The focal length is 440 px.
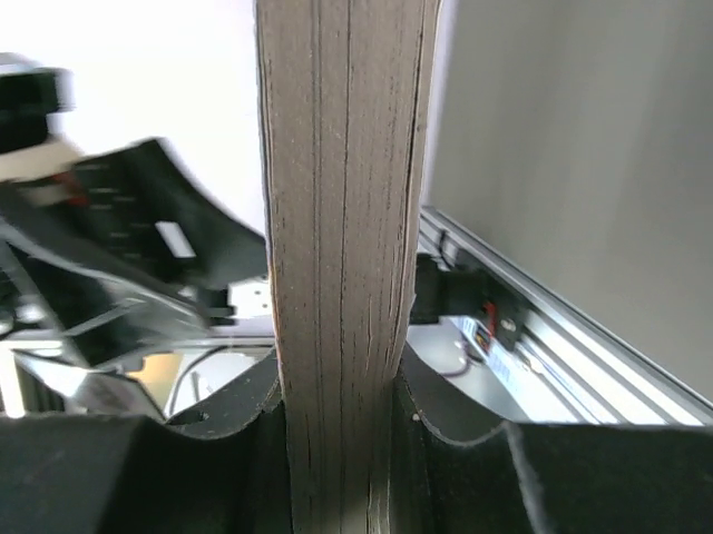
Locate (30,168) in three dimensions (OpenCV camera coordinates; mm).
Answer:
(-168, -53, 223)

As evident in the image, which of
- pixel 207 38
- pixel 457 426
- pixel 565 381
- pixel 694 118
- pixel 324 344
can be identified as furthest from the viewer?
pixel 207 38

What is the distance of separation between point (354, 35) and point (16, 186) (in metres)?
0.208

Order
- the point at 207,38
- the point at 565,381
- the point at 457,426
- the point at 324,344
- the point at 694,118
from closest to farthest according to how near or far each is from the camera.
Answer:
the point at 457,426 → the point at 324,344 → the point at 694,118 → the point at 565,381 → the point at 207,38

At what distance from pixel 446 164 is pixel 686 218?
455mm

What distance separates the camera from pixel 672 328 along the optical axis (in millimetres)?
317

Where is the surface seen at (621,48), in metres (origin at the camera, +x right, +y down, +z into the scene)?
(0.224, -0.189, 0.365)

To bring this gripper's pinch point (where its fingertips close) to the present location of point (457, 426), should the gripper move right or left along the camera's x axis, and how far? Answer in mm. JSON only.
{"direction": "right", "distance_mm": 19}

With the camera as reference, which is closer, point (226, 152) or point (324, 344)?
point (324, 344)

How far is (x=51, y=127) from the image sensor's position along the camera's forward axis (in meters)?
0.242

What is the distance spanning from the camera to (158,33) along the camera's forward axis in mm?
670

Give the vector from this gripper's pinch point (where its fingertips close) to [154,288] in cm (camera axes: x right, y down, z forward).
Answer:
(-8.4, -1.2, 3.9)

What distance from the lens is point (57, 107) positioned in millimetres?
240

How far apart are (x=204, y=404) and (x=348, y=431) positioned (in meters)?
0.034

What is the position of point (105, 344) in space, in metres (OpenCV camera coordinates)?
(-0.124, 0.036, 0.213)

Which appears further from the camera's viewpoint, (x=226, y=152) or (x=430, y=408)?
(x=226, y=152)

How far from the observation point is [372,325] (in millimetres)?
91

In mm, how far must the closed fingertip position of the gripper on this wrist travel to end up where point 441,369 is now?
617

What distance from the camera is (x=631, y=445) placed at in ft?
0.108

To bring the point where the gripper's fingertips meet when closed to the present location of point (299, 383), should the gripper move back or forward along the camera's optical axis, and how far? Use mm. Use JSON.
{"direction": "back", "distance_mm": 58}

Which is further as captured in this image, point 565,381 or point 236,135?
point 236,135

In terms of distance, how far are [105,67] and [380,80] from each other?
30.46 inches

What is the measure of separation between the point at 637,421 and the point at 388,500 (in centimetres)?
32.5

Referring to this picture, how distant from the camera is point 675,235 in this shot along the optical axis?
314 millimetres

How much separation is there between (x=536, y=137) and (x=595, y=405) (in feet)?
0.939

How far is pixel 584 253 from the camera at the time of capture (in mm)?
407

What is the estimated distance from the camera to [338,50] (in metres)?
0.070
